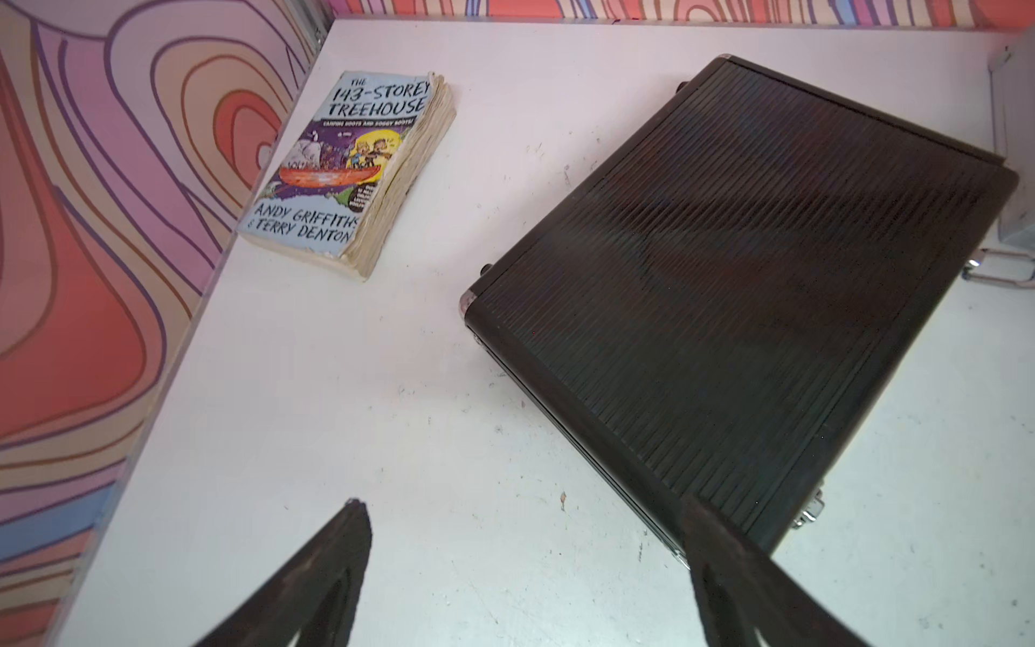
* **the black case width estimate (mm):** 210
* **estimated depth of the black case (mm):** 218
